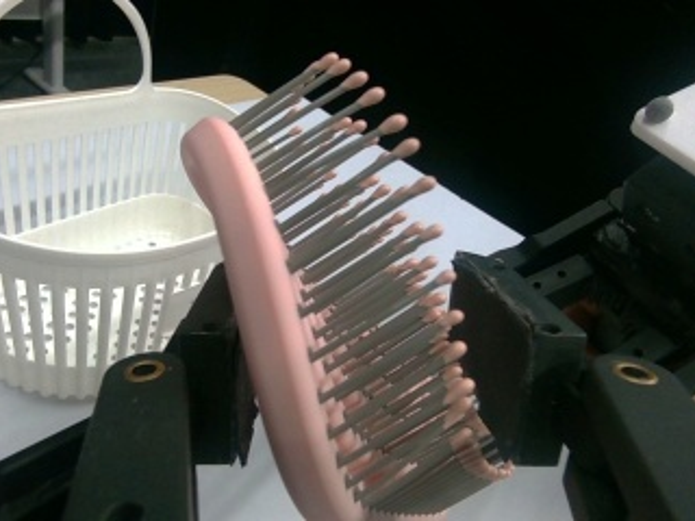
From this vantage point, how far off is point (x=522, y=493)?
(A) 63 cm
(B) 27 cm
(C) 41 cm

(B) 27 cm

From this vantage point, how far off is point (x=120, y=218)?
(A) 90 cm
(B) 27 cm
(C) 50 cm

(B) 27 cm

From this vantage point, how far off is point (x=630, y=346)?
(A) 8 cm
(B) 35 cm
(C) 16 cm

(C) 16 cm

